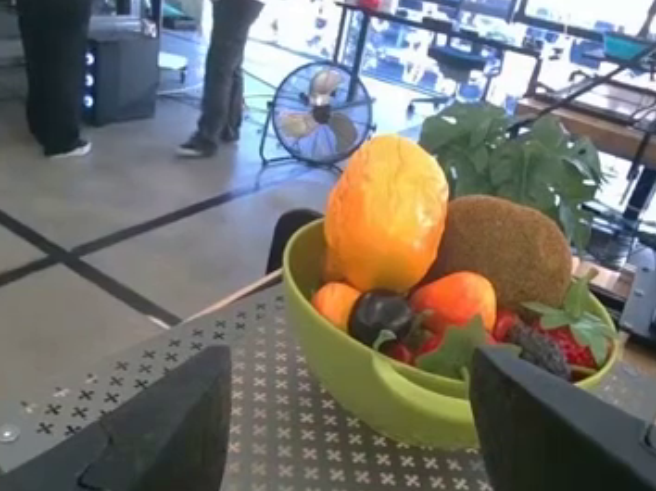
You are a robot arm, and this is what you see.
If a horizontal line swept down the image from its top edge, which would it touch first, the red toy strawberry at pixel (577, 328) or the brown kiwi?
the brown kiwi
In a horizontally flipped, selfie-style version of this photo, is the brown kiwi on the left or right?
left
Which side, right or left, should the arm veer to avoid clipping the brown kiwi?
left
